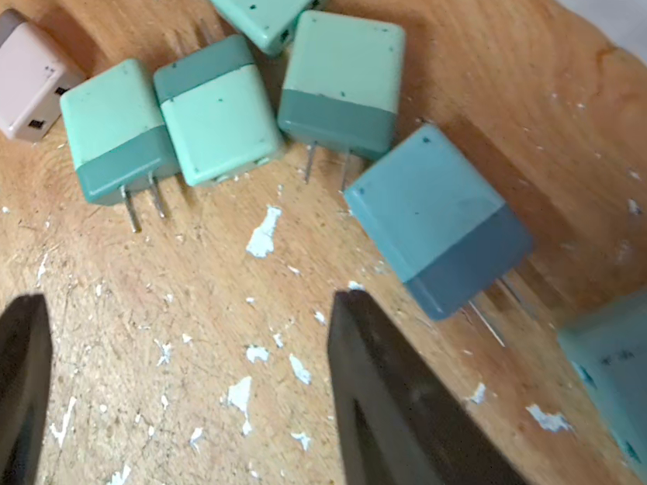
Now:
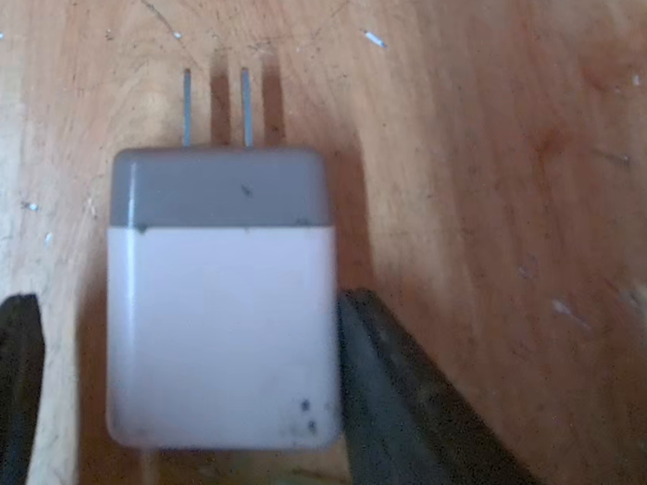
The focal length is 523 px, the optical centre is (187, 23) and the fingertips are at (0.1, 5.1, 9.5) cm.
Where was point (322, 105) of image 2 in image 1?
out of view
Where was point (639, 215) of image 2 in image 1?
out of view
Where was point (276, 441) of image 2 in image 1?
[40, 87]
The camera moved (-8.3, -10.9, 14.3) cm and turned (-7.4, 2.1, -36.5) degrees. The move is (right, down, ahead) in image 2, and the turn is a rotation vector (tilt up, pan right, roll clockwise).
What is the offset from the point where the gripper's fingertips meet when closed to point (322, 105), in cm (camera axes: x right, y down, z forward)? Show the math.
In image 1: out of view, so can't triangulate
Depth ≈ 12.5 cm
Right of the camera ≈ 3.2 cm
Down from the camera ≈ 1.8 cm
Offset = (right, down, depth) − fingertips = (3.2, 1.8, 12.5) − (0.1, 5.1, 9.5) = (3.1, -3.3, 3.0) cm
Between the fingers? no
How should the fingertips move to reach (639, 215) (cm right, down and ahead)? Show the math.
In image 1: out of view, so can't triangulate
Depth ≈ 11.6 cm
Right of the camera ≈ 10.1 cm
Down from the camera ≈ 4.0 cm
Offset = (right, down, depth) − fingertips = (10.1, 4.0, 11.6) − (0.1, 5.1, 9.5) = (10.0, -1.1, 2.1) cm
Between the fingers? no
